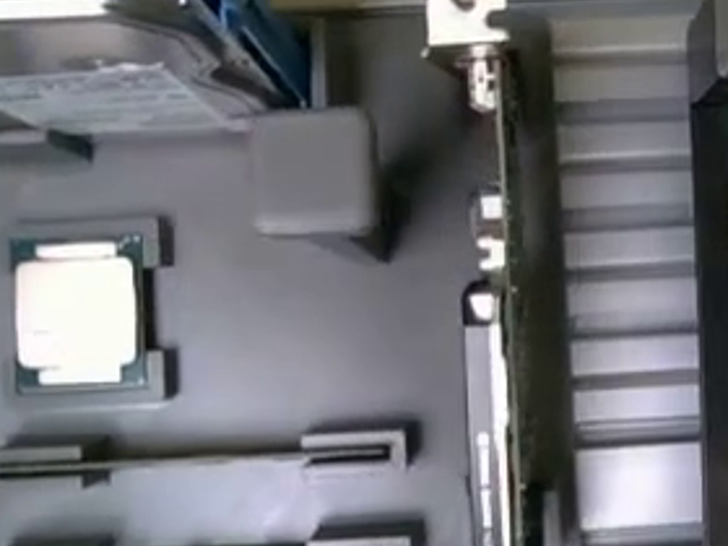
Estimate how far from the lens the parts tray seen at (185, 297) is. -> 38.2 cm.
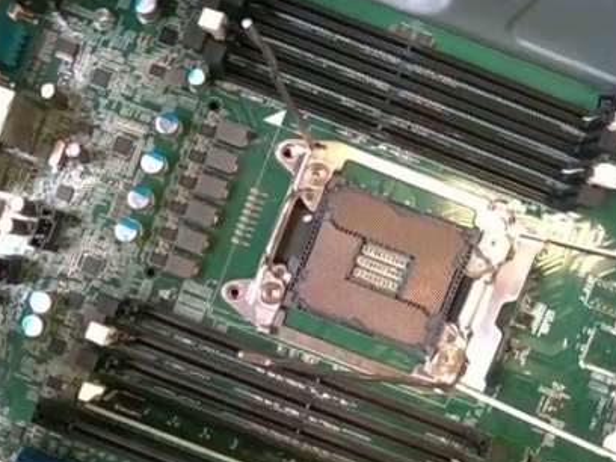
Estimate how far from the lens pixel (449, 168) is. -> 23.0 cm.
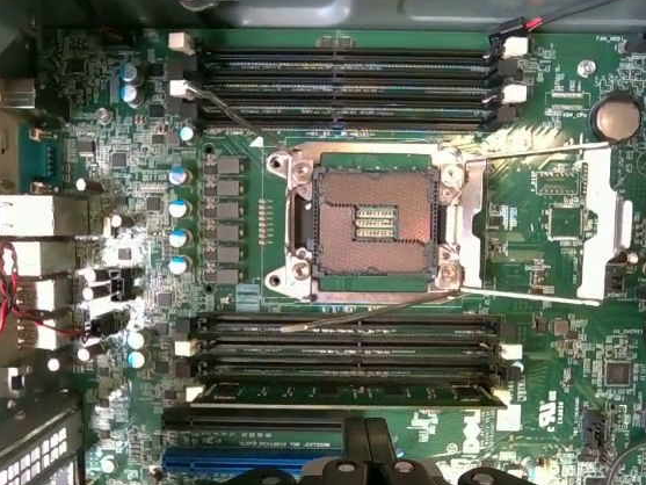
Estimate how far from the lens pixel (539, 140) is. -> 21.6 cm.
